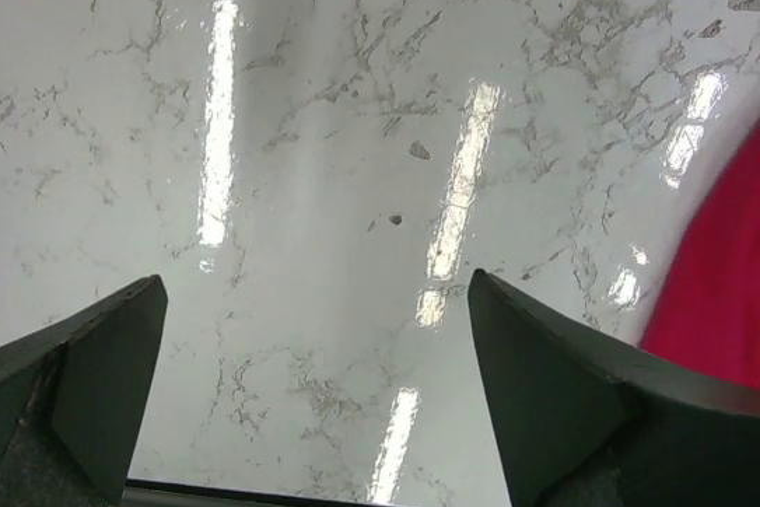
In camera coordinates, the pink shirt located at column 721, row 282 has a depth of 26.4 cm.
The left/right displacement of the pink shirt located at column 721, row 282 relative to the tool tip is 19.8 cm to the right.
